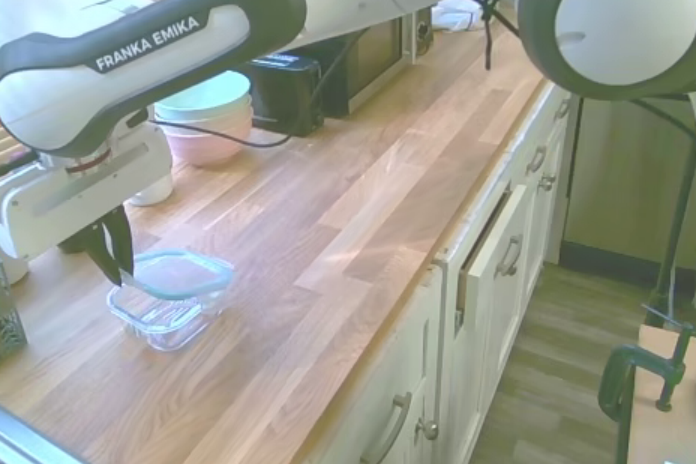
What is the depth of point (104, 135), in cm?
44.3
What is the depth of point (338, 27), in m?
0.414
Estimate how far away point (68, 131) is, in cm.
43.1
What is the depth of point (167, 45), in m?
0.395
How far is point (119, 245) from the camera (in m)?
0.666
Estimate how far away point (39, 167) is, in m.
0.574
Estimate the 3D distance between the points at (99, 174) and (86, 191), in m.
0.022
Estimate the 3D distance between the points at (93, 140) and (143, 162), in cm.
21.9
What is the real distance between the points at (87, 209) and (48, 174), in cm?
6.1
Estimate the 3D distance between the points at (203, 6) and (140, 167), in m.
0.321
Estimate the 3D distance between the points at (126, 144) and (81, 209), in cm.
8.2
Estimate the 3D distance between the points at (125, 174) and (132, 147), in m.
0.031
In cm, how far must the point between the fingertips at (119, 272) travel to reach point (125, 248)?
3.6
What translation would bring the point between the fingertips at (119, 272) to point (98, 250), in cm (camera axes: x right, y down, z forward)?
-1.0, -3.3, -4.1
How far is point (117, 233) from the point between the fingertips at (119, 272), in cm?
5.7
